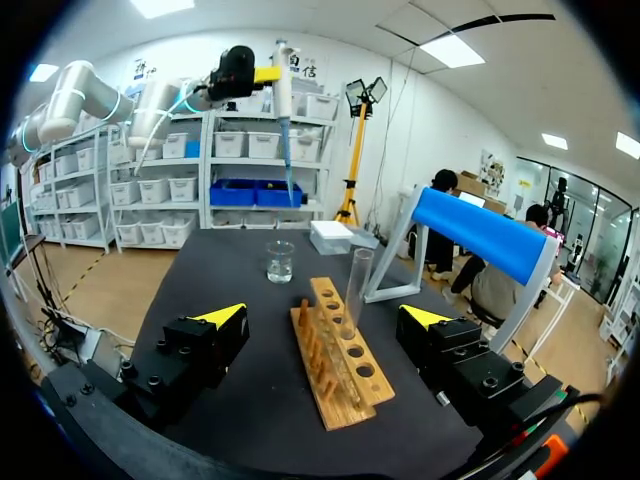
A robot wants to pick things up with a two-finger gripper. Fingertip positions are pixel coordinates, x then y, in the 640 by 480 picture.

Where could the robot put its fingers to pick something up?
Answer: [[262, 257], [298, 259]]

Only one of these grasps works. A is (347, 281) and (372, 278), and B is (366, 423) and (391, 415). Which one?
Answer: A

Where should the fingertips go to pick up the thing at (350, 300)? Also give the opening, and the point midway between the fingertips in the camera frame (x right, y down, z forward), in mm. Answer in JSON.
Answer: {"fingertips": [[332, 268], [385, 278]], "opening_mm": 60, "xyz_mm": [38, 43, 226]}

